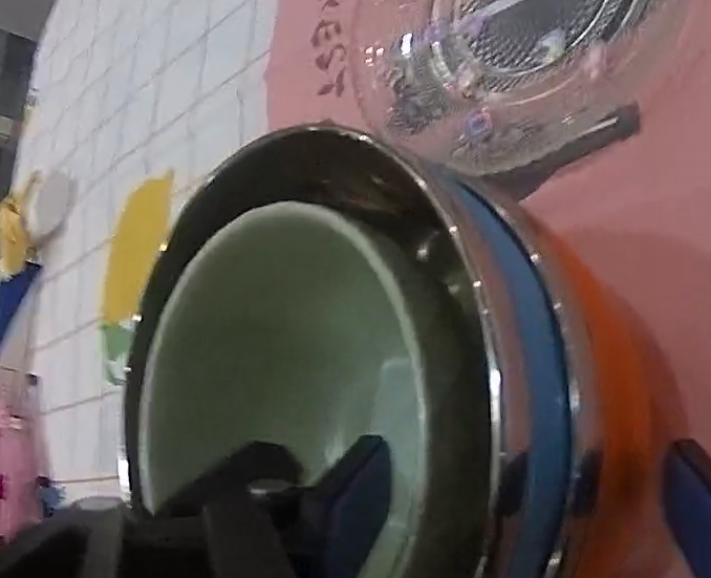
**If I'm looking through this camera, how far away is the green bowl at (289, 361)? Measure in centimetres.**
18.1 cm

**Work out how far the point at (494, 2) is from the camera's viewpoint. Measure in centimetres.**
26.2 cm

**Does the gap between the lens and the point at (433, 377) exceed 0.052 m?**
Yes

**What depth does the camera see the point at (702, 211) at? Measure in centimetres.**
19.1 cm

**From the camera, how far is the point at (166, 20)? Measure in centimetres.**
48.2 cm

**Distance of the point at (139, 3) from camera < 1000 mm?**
Yes

